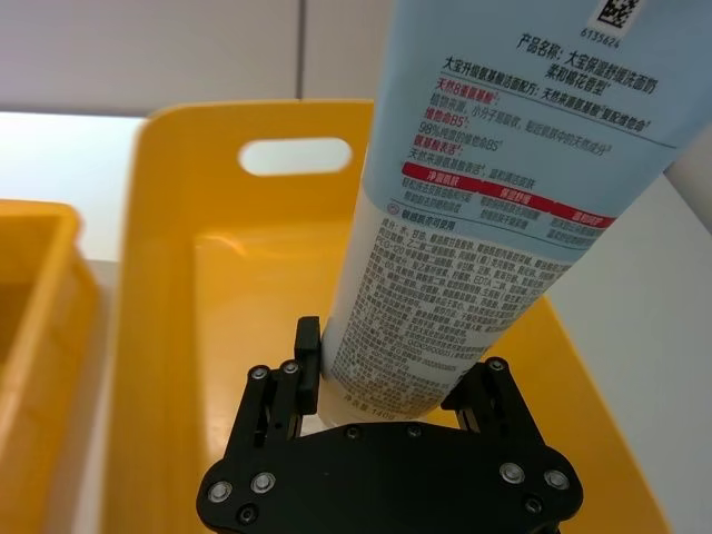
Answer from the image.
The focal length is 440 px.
camera proximity the deep yellow plastic bin at (179, 289) vs pixel (130, 432)	pixel (130, 432)
pixel (16, 395) depth (from camera)	8.2 inches
camera-to-pixel (518, 486) distance	4.0 inches
estimated depth of pixel (132, 81)	16.9 inches
line length the deep yellow plastic bin at (179, 289) to pixel (435, 264)	10.4 inches
camera proximity pixel (224, 205) vs pixel (237, 464)	pixel (237, 464)
measured depth of pixel (435, 264)	3.9 inches
